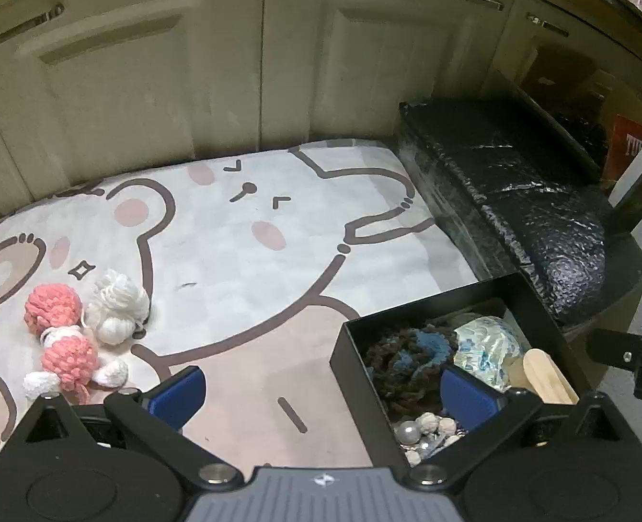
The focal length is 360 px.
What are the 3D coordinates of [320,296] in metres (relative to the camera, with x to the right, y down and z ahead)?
(0.000, 0.034, 0.338)

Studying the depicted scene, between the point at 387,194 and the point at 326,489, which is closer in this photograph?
the point at 326,489

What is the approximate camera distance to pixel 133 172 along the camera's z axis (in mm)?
417

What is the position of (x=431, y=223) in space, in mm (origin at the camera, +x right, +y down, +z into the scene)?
(137, -48, 425)

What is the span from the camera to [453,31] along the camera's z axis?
36.4 cm

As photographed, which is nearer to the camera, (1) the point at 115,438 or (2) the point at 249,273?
(1) the point at 115,438

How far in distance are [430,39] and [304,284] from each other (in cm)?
34.2

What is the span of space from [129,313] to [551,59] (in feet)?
2.155

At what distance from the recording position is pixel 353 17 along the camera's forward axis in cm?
33.1

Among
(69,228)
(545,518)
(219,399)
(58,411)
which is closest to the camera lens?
(545,518)

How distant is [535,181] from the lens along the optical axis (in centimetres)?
34.2

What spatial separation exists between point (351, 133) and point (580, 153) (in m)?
0.319

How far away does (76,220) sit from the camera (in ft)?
1.195

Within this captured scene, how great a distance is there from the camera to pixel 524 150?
1.226 ft

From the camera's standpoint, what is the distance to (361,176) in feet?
1.494

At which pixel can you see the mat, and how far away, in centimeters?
(227,234), 37.9 centimeters

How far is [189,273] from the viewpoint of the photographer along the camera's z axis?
1.127 ft

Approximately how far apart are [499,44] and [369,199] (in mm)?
303

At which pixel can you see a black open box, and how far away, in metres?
(439,307), 0.293 metres
